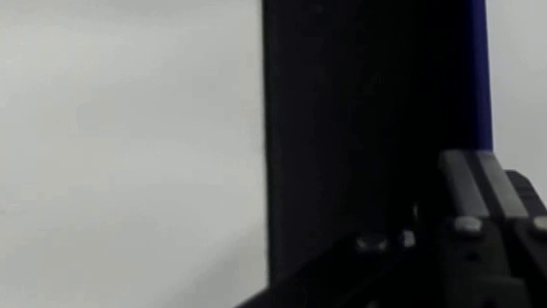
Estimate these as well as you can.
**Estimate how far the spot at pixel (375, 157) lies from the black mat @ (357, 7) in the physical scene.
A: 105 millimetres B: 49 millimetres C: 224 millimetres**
B

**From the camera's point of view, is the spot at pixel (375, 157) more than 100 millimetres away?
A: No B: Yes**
B

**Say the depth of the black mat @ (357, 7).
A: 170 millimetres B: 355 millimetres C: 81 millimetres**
A

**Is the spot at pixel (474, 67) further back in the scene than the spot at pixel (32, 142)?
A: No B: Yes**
B

